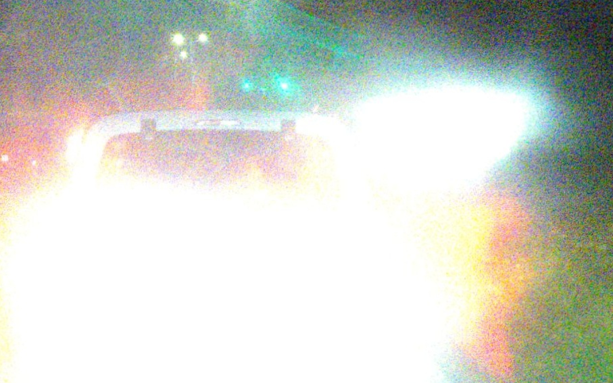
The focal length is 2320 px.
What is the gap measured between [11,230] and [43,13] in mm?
1050

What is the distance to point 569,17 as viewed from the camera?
40.5m

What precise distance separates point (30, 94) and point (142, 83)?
547 millimetres

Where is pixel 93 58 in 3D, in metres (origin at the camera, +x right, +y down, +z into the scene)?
(-1.03, -0.64, 11.21)

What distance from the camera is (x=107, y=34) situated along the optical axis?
11.2 meters

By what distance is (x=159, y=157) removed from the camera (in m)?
11.2

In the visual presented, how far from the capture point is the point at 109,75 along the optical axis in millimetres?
11209

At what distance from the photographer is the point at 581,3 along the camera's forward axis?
40.7 metres

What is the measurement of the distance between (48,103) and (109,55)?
0.40 metres

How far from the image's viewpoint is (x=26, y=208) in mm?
11170

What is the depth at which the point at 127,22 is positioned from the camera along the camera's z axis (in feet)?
36.9

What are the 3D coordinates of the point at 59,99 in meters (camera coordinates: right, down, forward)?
(-1.20, -0.44, 11.21)

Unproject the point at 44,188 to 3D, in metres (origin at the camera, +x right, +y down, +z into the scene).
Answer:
(-1.27, -0.01, 11.18)

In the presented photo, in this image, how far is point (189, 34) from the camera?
11286 millimetres

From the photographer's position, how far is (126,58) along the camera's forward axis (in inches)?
443
